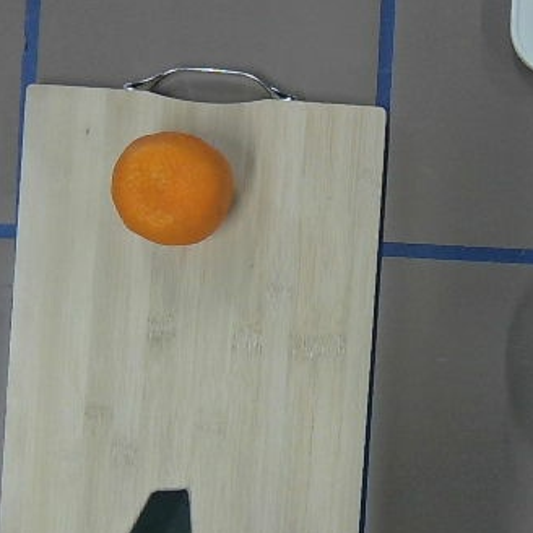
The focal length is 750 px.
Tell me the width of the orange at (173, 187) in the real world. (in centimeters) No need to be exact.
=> 7cm
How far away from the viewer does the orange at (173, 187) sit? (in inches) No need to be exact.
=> 17in
